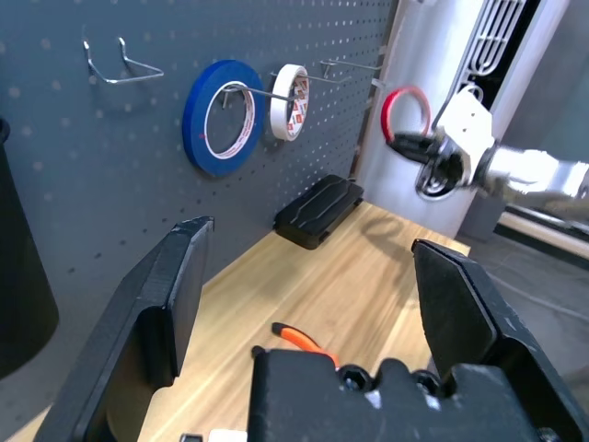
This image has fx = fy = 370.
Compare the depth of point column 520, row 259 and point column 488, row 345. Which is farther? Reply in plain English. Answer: Probably point column 520, row 259.
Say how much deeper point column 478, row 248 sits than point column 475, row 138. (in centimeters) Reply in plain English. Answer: About 112.0 centimetres further away.
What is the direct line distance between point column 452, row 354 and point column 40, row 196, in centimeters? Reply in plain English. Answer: Roughly 26.7 centimetres.
